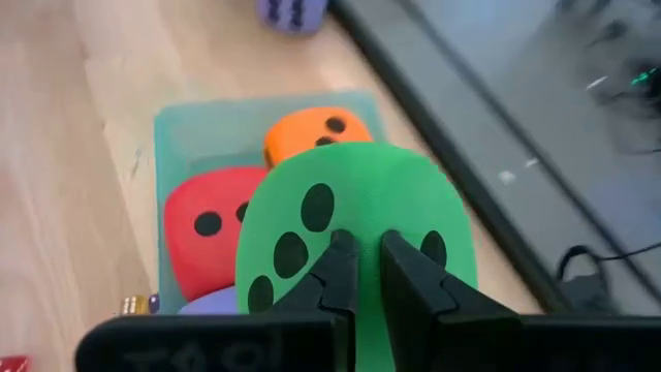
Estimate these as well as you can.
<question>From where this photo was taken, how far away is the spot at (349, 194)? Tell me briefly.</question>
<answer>The spot at (349, 194) sits about 4.3 in away.</answer>
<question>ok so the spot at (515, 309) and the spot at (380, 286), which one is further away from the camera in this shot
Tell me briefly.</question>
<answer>The spot at (515, 309) is deeper.</answer>
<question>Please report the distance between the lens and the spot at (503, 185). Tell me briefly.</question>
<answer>Close to 53.3 in.</answer>
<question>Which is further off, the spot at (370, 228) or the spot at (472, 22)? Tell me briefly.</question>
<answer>The spot at (472, 22), I'd say.</answer>
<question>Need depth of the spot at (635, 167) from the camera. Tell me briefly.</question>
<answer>About 62.2 in from the camera.</answer>
